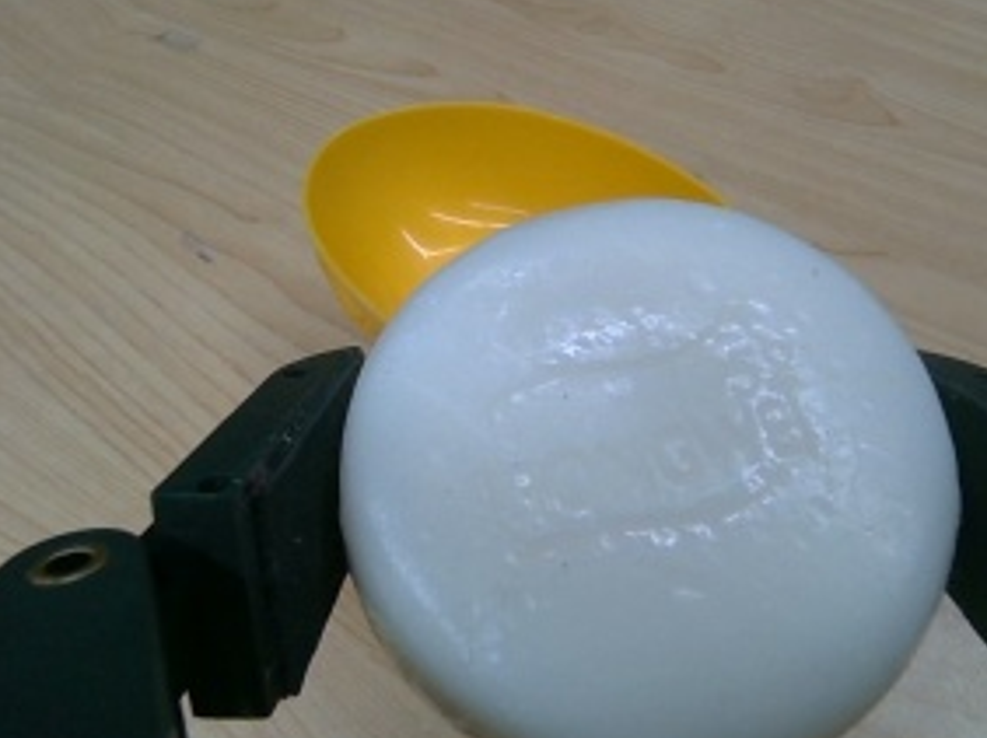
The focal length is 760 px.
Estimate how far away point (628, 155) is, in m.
0.189
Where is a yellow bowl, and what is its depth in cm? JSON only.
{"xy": [481, 190], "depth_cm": 20.8}
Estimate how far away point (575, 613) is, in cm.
6.8
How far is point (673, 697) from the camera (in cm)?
6.5
